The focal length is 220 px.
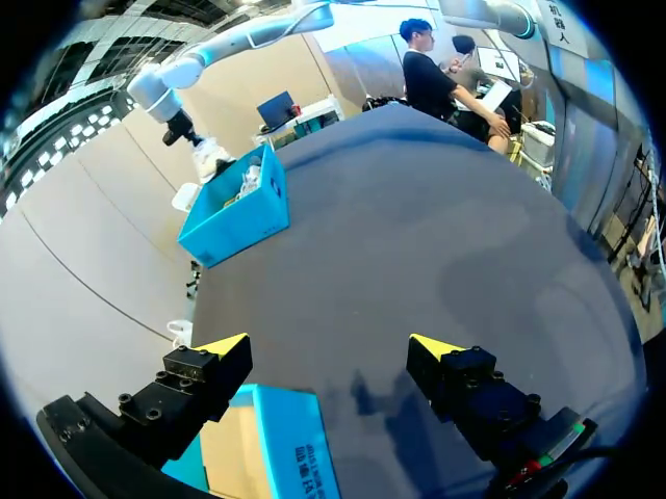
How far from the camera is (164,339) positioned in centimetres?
124.0

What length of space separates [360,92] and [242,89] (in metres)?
1.271

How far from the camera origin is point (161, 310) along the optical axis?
1358 mm

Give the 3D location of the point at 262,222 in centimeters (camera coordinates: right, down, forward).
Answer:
(-17.4, -8.1, 54.1)

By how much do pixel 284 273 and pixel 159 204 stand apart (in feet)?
7.318

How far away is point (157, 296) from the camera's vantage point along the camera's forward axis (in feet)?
4.515

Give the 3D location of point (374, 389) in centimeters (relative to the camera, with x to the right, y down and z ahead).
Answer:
(6.3, 19.4, 27.1)

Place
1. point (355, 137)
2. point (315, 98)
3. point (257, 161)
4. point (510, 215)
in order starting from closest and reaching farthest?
point (510, 215) → point (257, 161) → point (355, 137) → point (315, 98)

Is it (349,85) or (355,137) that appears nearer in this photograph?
(355,137)

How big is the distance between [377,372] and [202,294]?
0.512 m

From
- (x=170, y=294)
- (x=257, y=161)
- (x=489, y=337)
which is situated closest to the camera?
(x=489, y=337)

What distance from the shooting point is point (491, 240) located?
0.328 meters

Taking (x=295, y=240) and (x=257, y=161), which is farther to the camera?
(x=257, y=161)

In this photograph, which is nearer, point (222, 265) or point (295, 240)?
point (295, 240)

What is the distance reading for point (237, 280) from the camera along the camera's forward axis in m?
0.522

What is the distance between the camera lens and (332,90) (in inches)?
73.03

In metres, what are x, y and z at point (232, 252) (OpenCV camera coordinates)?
(-0.280, -0.008, 0.585)

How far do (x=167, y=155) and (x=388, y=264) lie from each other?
2684mm

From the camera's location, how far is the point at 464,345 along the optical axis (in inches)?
10.08

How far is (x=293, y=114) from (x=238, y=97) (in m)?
0.923

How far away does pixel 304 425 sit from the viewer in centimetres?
22.0

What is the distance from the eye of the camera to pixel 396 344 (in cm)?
30.0

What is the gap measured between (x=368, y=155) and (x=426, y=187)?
26.1 cm
